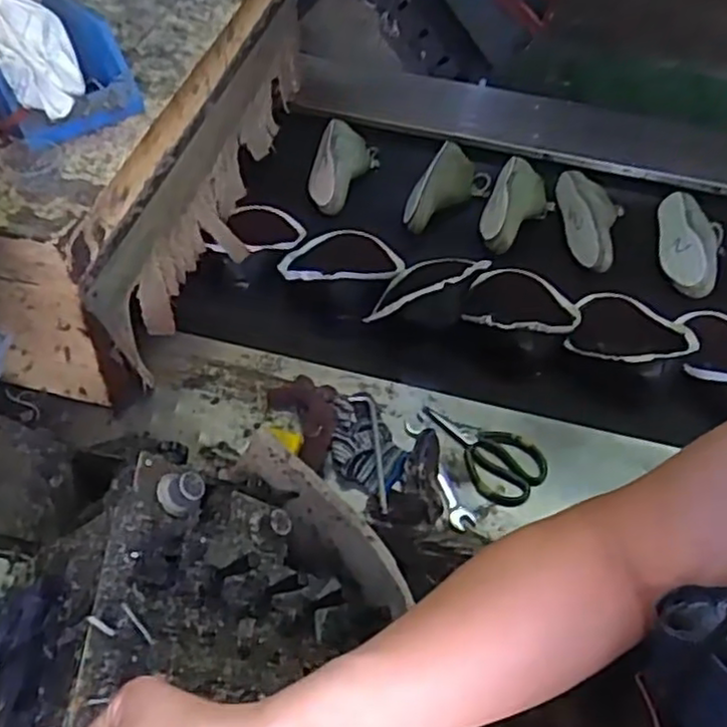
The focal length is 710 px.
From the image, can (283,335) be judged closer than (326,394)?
No

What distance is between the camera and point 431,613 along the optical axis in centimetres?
39.4

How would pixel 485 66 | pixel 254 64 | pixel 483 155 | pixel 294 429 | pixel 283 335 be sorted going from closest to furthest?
1. pixel 294 429
2. pixel 283 335
3. pixel 254 64
4. pixel 483 155
5. pixel 485 66

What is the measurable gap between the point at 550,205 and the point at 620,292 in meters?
0.224

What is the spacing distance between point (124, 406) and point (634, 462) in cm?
68.5

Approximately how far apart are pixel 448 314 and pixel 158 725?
2.490ft

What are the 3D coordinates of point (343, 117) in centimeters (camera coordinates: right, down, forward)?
(-3.9, -48.7, 140.8)

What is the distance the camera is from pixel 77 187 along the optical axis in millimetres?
800

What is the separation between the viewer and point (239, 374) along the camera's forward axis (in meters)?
1.009

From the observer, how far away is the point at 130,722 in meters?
0.342

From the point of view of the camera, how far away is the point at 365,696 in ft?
1.183

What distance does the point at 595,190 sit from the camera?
50.04 inches

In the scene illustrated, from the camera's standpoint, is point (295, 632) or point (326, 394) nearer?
point (295, 632)

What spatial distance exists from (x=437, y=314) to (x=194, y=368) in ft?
1.171

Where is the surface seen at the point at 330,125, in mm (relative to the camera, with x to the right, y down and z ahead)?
(-63, -458, 1364)

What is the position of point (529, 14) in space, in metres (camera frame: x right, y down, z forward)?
(0.337, -0.707, 1.439)

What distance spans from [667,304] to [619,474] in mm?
346

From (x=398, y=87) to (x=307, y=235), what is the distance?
1.628ft

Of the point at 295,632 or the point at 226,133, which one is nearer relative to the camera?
the point at 295,632

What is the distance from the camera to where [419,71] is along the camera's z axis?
1.519 meters

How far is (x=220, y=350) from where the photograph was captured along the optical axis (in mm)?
1039

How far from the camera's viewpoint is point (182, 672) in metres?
0.651

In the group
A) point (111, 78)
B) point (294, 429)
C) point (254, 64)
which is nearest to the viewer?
point (111, 78)
